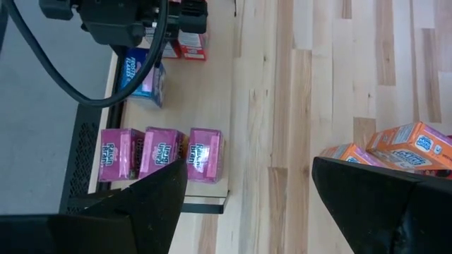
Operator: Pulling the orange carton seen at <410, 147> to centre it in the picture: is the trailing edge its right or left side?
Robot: Right
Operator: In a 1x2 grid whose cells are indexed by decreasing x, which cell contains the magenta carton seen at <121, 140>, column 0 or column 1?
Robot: Column 1
